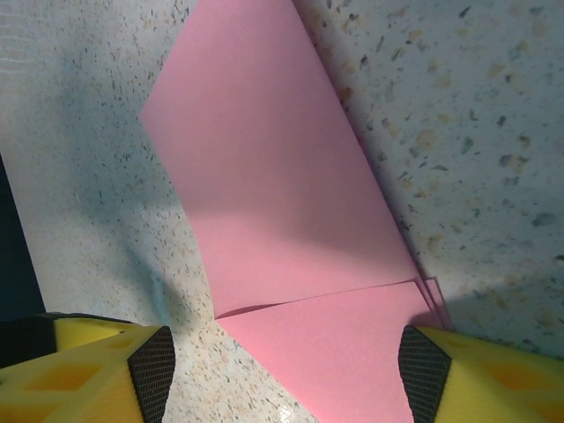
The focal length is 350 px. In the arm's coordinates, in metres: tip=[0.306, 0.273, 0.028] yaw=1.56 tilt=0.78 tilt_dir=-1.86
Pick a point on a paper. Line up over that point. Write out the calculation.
Paper: at (300, 242)
Spot straight below the gripper: (337, 310)
Gap right in the picture ≈ -0.015 m
Gap up in the picture ≈ 0.020 m
Picture right, in the arm's axes = (cos(yaw), sin(yaw)) = (cos(1.56), sin(1.56)) = (0.011, 1.000)
Picture up, in the arm's axes = (-sin(yaw), cos(yaw)) = (-1.000, 0.011)
Move = gap right × picture right + gap up × picture up = -0.015 × (0.011, 1.000) + 0.020 × (-1.000, 0.011) = (-0.020, -0.015) m
New position = tip + move = (0.306, 0.273) + (-0.020, -0.015) = (0.286, 0.258) m
Distance to move = √((-0.020)² + (-0.015)²) = 0.025 m
Already lined up (within 0.02 m)? 0.025 ≥ 0.02, so no
